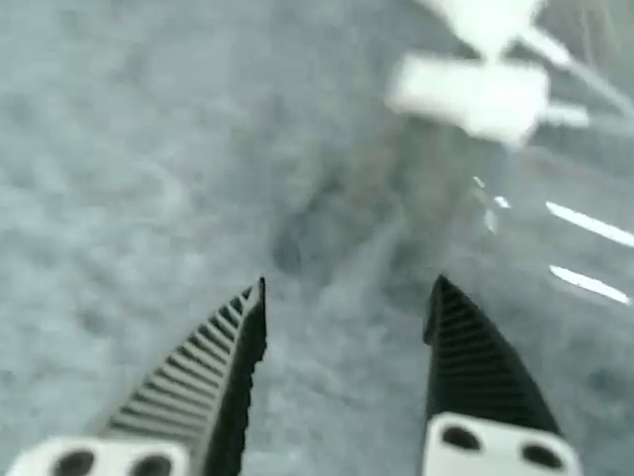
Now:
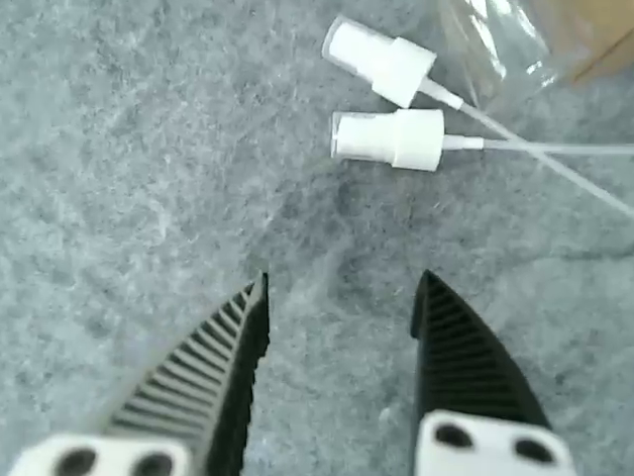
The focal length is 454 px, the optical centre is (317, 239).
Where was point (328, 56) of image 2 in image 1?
out of view
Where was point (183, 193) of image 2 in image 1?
[198, 159]
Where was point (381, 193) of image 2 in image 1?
[446, 167]
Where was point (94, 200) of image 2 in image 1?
[89, 165]
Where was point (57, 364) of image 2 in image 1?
[46, 360]
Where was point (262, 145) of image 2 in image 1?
[298, 101]
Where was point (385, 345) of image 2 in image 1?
hidden
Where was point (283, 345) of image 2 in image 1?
[316, 348]
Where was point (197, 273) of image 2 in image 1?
[212, 258]
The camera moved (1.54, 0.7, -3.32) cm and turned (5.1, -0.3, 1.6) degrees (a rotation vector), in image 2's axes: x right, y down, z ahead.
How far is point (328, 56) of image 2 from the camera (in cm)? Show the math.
Same point in image 1: out of view, so can't triangulate
Estimated depth: about 17.9 cm
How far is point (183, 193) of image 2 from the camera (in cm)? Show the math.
Same point in image 1: (198, 159)
Lens distortion: small
Without the rotation = (198, 159) rotated by (-5.1, 0.3, -1.6) degrees = (200, 203)
Parallax in x = 200 - 183 = 17 px
Pixels from centre = 200 - 317 = -117 px
Depth = (focal length * move right - pixels from centre * move ahead) / parallax = (454 * 1.54 - (-117) * (-3.32)) / 17 = (699.16 - 388.44) / 17 = 310.72 / 17 = 18.3 cm
